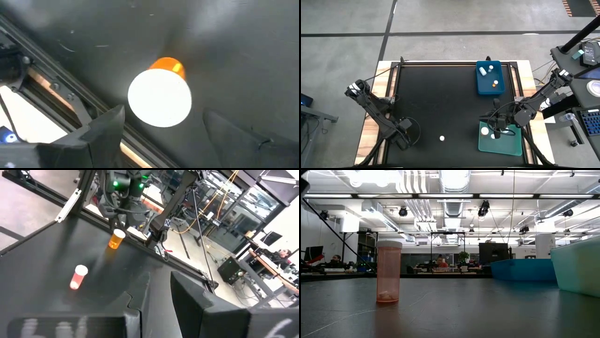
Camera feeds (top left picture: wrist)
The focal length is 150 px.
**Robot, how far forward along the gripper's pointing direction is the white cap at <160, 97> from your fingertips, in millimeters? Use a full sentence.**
The axial distance from the jaws to the white cap at <160, 97> is 10 millimeters.

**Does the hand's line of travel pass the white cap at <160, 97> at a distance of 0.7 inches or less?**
Yes

